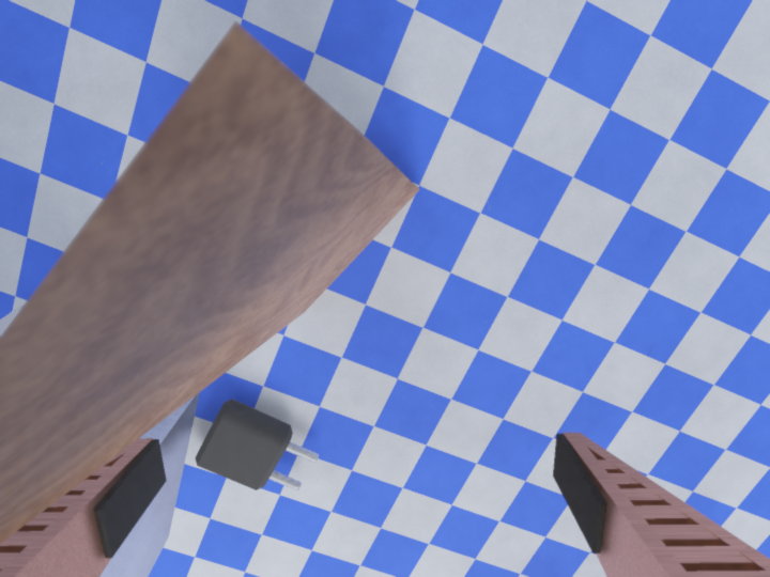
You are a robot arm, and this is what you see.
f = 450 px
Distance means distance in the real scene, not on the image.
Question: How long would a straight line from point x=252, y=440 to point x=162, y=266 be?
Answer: 0.192 m

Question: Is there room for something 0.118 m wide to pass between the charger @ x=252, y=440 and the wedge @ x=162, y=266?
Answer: no

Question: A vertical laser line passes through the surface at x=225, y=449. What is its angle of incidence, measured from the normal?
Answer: 0 degrees

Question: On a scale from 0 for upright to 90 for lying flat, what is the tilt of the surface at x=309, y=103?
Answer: 11 degrees

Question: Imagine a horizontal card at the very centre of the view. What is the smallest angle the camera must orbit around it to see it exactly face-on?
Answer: 18 degrees

